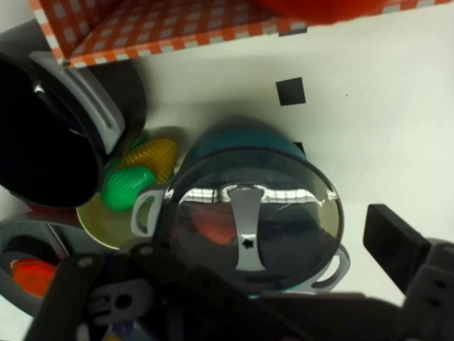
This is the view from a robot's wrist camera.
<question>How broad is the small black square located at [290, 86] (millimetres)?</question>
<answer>18</answer>
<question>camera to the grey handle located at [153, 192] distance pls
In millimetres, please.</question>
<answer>226</answer>
